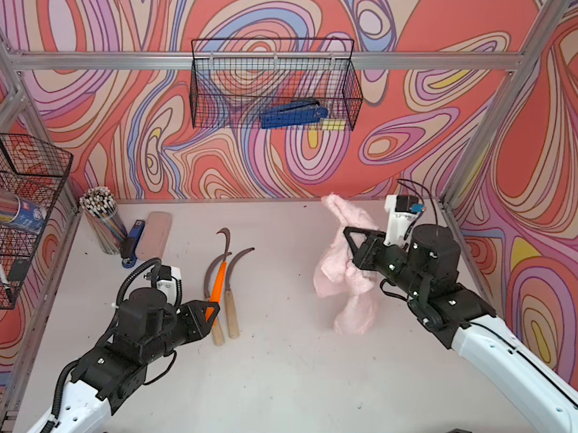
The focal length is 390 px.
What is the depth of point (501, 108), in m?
0.995
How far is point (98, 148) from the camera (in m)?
1.120
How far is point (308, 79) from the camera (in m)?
0.988
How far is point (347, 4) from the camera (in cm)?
84.9
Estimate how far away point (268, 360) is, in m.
0.908
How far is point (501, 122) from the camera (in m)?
1.016
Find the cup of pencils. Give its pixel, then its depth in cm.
(99, 205), 96.6 cm
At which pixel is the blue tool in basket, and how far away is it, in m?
(312, 112), 0.875 m
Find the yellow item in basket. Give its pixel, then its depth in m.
(329, 125), 0.860 m
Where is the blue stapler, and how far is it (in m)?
(137, 226), 1.117 m
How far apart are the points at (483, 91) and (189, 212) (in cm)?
86.4
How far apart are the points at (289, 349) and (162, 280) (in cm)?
39.1
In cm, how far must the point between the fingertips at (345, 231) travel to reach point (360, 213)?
4.5
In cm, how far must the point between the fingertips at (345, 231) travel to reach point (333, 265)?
7.8
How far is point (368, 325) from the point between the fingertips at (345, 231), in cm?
20.2
